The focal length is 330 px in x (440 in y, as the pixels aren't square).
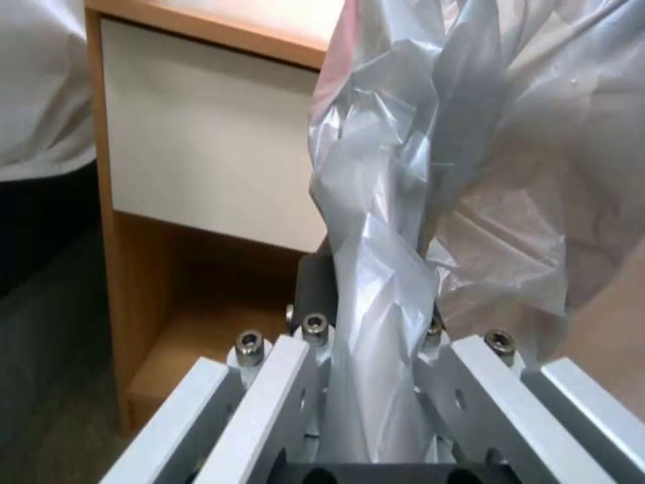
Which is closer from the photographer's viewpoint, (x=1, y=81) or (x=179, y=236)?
(x=1, y=81)

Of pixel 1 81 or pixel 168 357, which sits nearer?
pixel 1 81

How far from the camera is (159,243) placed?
0.489m

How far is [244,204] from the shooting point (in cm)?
35.0

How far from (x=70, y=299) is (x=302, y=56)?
479 mm

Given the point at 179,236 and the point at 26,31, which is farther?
the point at 179,236

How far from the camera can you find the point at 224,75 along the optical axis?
30.5cm

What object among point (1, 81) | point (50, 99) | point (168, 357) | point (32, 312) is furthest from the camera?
point (168, 357)

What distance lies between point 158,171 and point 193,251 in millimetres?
346

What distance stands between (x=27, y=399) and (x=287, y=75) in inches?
19.49

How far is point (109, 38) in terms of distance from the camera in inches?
11.61

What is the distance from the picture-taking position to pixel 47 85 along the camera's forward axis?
12.95 inches

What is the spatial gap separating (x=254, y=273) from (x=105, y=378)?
0.994 feet

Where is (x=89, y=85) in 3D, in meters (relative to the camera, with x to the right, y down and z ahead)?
(-0.279, -0.140, 0.386)

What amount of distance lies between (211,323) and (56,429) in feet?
0.789

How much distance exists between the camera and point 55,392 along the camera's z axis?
1.615ft

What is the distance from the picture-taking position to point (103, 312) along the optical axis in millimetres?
607

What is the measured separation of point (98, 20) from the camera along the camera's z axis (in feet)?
0.947

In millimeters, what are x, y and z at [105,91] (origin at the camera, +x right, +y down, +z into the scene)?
(-210, -108, 311)

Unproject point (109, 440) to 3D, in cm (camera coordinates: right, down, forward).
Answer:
(-31.5, 21.9, 47.6)

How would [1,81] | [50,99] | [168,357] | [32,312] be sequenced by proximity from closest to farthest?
[1,81]
[50,99]
[32,312]
[168,357]

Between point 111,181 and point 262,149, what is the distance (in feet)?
0.532

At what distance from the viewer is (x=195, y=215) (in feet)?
1.163
